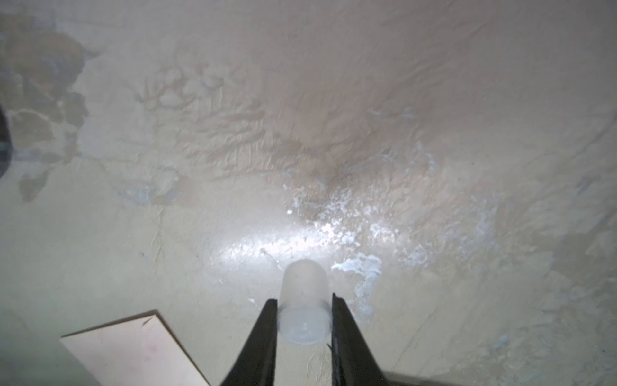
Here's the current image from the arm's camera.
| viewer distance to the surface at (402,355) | 18 cm |
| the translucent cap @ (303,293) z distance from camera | 9 cm |
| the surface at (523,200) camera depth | 13 cm |
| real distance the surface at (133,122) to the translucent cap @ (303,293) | 13 cm |
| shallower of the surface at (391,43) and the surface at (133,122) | the surface at (391,43) |
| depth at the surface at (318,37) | 11 cm |
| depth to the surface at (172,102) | 12 cm |
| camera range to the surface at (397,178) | 13 cm |
